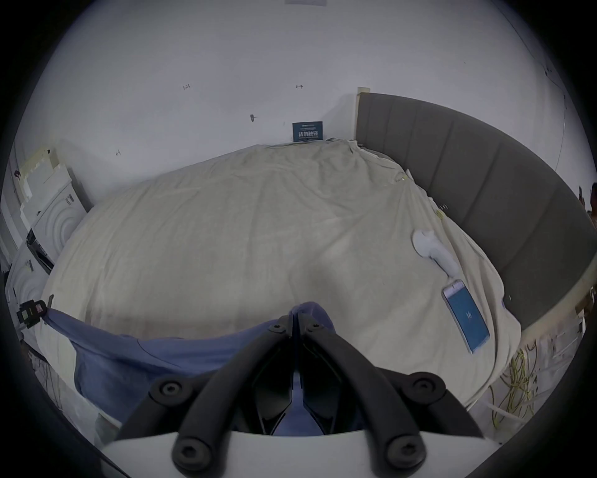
Operator: Tell which is farther away: pixel (x=317, y=244) or pixel (x=239, y=167).
Robot: pixel (x=239, y=167)
Operator: How far from the camera would you say pixel (x=192, y=335) is?
Robot: around 24 centimeters
Operator: For this image, determine the depth of pixel (x=236, y=314).
Robot: around 27 centimeters
Operator: What is the direct line distance between pixel (x=317, y=244) and pixel (x=236, y=314)?
Robot: around 21 centimeters
Operator: Less than 43 centimeters between the lens and pixel (x=213, y=293)? Return a boolean.
Robot: true
